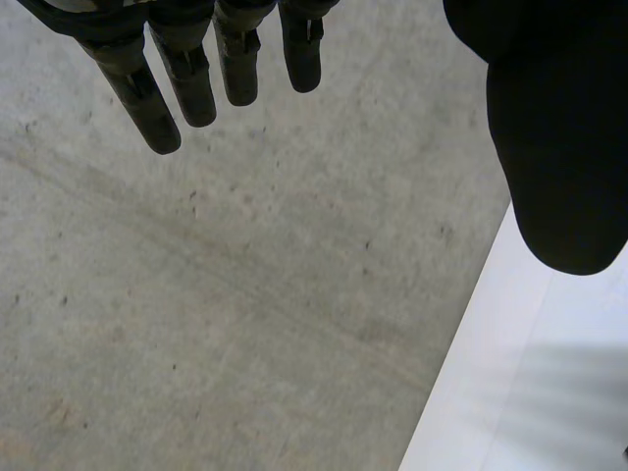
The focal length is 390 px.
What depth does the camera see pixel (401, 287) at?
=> 554 mm, roughly.
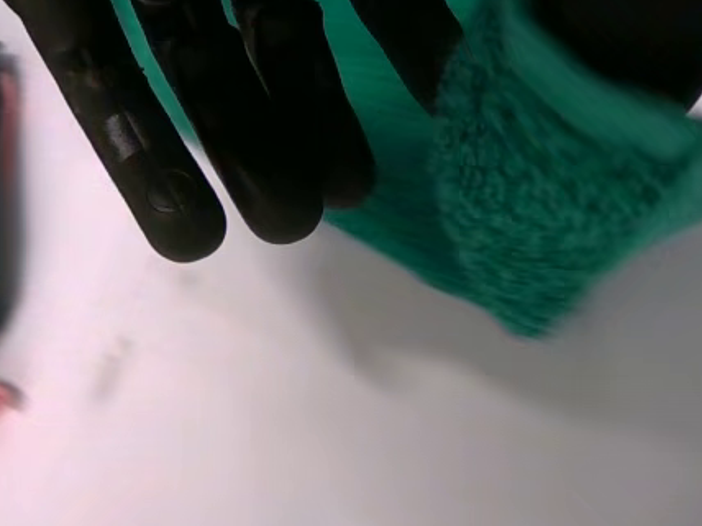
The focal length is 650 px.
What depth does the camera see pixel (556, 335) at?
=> 148 mm, roughly.
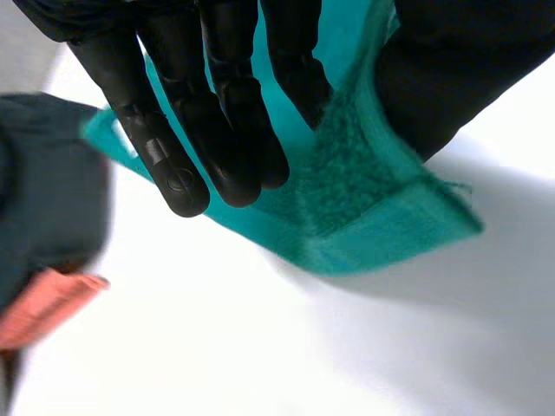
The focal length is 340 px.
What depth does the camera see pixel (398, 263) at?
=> 150 mm, roughly.
